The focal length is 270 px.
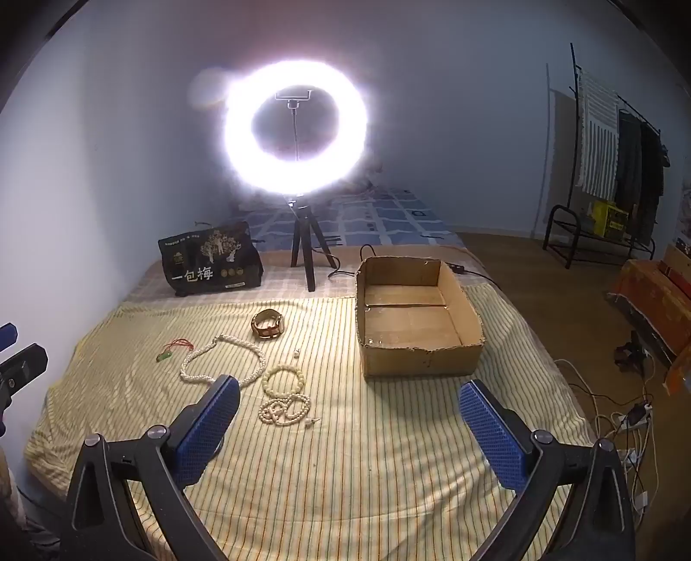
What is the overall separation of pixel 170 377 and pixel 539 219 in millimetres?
2458

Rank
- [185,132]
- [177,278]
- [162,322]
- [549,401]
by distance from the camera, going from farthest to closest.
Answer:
[185,132], [177,278], [162,322], [549,401]

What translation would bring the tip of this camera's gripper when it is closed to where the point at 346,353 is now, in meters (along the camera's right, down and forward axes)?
(-0.003, 0.045, 0.271)

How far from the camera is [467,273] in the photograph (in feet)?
1.961

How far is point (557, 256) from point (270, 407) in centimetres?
211.9

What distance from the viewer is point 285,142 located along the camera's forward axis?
0.446 meters

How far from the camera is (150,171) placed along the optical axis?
61.4 centimetres

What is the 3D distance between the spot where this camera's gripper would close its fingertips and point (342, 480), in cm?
18.9

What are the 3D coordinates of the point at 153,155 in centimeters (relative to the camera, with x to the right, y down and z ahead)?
(-64.7, -48.1, 61.1)

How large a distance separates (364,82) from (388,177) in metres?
0.708

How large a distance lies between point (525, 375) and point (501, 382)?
48 millimetres

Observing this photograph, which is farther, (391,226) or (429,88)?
(429,88)

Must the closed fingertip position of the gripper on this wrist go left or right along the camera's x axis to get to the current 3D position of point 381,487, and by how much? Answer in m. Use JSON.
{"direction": "right", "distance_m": 0.035}

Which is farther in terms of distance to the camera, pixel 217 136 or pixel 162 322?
pixel 217 136

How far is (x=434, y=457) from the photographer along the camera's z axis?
0.251 meters

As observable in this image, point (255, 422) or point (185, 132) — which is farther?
point (185, 132)

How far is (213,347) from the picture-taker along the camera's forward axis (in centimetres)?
41.6

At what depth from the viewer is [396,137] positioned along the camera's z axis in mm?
1508

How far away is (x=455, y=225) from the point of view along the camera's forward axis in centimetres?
183.3

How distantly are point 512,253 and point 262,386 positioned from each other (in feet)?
5.838

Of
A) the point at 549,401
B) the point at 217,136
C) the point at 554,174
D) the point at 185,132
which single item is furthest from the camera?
the point at 554,174

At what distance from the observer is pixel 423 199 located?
1.741m

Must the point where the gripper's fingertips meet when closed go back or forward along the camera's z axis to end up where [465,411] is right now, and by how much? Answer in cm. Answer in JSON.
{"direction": "back", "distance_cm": 3.0}

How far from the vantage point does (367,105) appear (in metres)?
1.394

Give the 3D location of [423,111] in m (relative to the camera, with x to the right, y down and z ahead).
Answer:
(0.506, -1.252, 1.386)

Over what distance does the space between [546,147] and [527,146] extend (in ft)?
0.667

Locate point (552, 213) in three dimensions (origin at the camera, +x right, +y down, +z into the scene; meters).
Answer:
(1.481, -0.624, 1.424)
